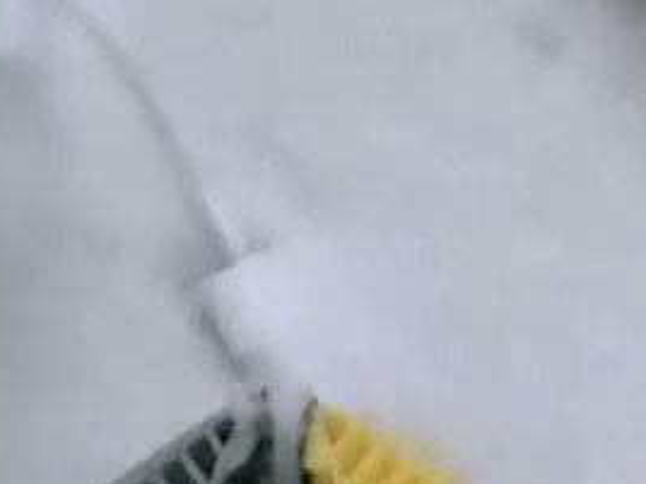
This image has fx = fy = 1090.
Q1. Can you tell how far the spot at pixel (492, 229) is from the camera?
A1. 22.8 cm

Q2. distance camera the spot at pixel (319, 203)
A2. 23.4 cm

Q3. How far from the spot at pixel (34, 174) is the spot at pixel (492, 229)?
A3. 10.2 cm

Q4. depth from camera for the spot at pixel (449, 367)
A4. 23.3 cm

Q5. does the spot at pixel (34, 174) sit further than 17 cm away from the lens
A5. Yes

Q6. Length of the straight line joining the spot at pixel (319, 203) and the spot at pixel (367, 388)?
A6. 4.2 cm

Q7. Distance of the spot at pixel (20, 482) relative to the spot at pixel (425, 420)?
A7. 9.8 cm

